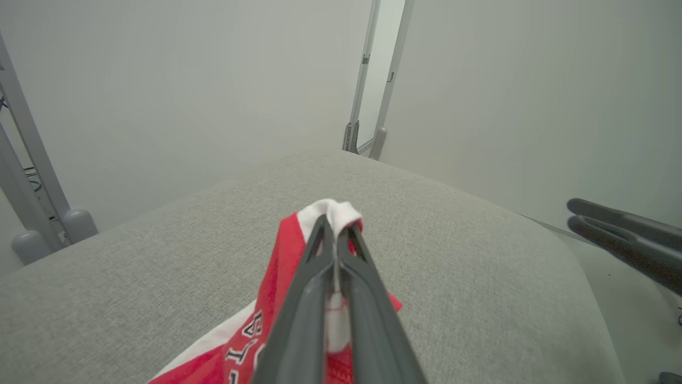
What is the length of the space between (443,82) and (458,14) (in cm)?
20.4

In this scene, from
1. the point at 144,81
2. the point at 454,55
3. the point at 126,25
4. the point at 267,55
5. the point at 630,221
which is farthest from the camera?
the point at 454,55

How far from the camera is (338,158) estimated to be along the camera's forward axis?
47.7 cm

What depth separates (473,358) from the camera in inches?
7.37

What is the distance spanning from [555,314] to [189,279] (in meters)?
0.328

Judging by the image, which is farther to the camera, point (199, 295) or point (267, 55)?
point (267, 55)

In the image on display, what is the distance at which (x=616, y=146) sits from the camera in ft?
2.486

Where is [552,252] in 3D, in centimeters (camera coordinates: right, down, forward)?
(26.9, 6.1, 32.8)

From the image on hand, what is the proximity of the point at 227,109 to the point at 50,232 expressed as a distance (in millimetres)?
403

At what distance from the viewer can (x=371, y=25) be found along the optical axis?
94.5 cm

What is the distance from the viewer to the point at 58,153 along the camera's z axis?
0.385m

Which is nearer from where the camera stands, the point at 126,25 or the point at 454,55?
the point at 126,25

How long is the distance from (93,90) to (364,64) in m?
0.871

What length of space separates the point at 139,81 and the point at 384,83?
0.857m

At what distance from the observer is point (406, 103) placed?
0.992 metres

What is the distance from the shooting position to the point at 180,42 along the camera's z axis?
18.46 inches

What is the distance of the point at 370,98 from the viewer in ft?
3.681

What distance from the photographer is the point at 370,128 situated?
1212 mm

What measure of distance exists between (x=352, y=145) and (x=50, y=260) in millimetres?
1059

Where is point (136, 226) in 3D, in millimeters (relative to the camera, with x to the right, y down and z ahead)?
(-211, 23, 262)

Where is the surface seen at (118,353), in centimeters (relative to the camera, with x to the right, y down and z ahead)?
(-13.5, 9.0, 15.0)

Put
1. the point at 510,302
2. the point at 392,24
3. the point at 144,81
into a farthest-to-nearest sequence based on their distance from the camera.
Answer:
the point at 392,24, the point at 144,81, the point at 510,302
